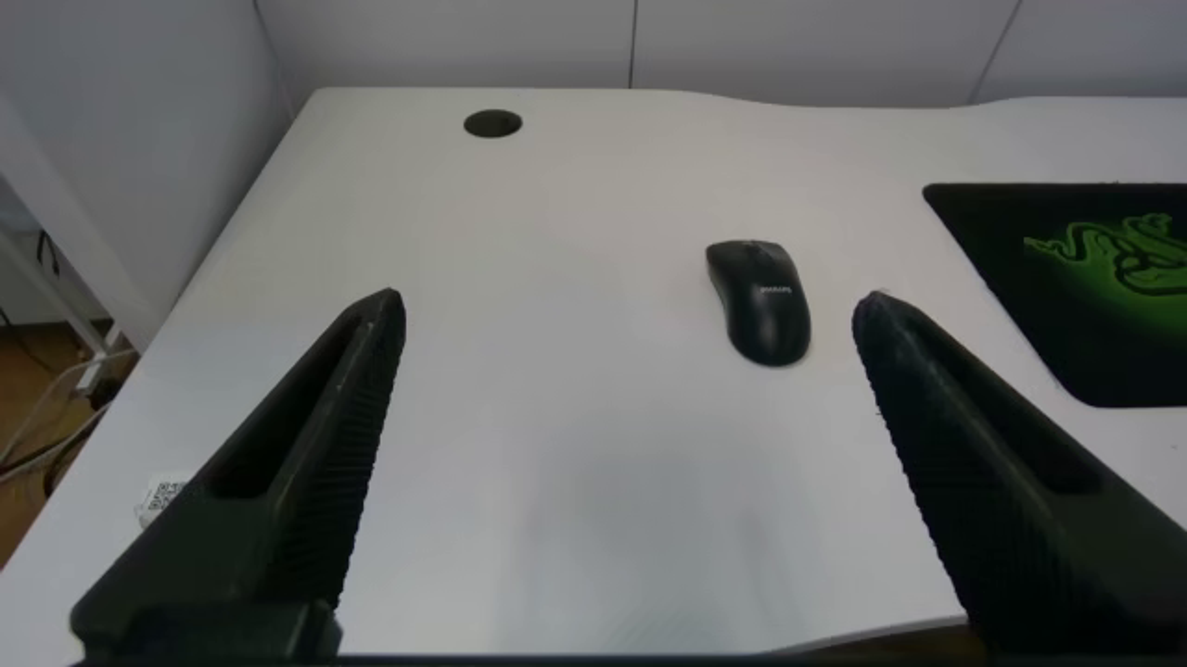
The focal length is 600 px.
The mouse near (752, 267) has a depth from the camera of 41.0 cm.
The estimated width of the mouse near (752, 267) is 5.1 cm.
